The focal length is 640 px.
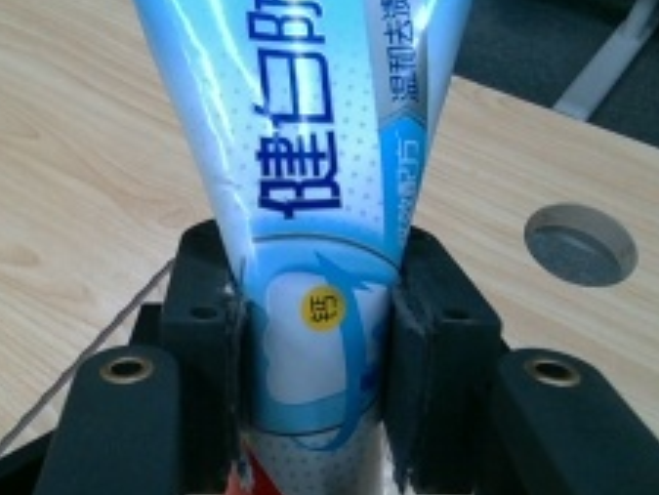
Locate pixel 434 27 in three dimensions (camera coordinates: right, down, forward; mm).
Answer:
(14, -30, 89)

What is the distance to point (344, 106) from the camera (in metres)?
0.08

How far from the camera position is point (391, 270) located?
8.6 cm

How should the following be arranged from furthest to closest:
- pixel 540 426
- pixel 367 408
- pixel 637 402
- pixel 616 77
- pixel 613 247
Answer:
pixel 616 77
pixel 613 247
pixel 637 402
pixel 367 408
pixel 540 426

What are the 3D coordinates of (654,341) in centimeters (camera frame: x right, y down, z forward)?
(13.4, 3.9, 28.2)

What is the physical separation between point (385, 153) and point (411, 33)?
0.055ft

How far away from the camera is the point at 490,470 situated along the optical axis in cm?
7.4

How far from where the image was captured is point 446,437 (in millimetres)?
78

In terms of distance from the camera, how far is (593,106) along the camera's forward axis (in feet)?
4.36

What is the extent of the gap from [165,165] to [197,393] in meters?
0.27

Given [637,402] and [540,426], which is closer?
[540,426]

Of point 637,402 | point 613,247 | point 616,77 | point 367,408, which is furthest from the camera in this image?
point 616,77

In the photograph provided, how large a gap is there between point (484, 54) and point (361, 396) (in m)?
1.47

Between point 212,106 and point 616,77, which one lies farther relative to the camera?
point 616,77

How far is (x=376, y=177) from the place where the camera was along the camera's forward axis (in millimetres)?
85

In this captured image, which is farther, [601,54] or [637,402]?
[601,54]

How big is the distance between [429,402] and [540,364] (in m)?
0.01

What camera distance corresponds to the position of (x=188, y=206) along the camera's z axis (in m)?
0.31

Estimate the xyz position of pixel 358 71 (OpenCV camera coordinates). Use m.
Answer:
(0.004, -0.023, 0.085)

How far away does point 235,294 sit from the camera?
0.265 ft

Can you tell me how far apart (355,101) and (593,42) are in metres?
1.57

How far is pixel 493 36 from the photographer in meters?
1.48
